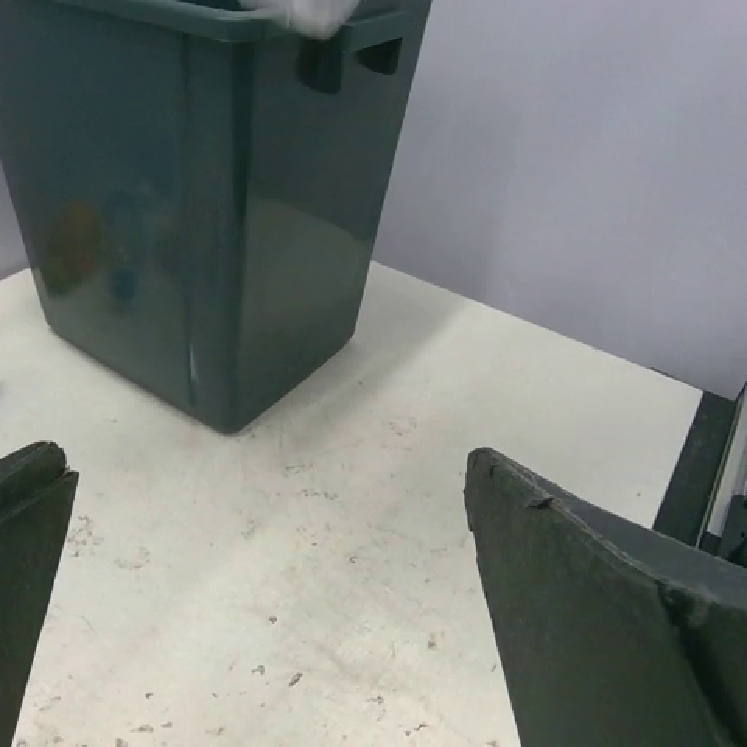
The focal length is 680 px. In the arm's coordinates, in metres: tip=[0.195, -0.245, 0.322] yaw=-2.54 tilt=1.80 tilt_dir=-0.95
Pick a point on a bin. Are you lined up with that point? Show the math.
Bin: pixel (196, 131)
Spot straight below the gripper: below the picture
Gap right in the picture ≈ -0.051 m
Gap up in the picture ≈ 0.309 m
Picture right, in the arm's axes = (cos(yaw), sin(yaw)) = (cos(-2.54), sin(-2.54)) = (-0.824, -0.566)
Picture up, in the arm's axes = (-sin(yaw), cos(yaw)) = (0.566, -0.824)
Move = gap right × picture right + gap up × picture up = -0.051 × (-0.824, -0.566) + 0.309 × (0.566, -0.824) = (0.217, -0.226) m
Target = tip + move = (0.195, -0.245) + (0.217, -0.226) = (0.412, -0.471) m
Distance to move = √(0.217² + (-0.226)²) = 0.313 m
Lined up (within 0.02 m)? 0.313 ≥ 0.02, so no
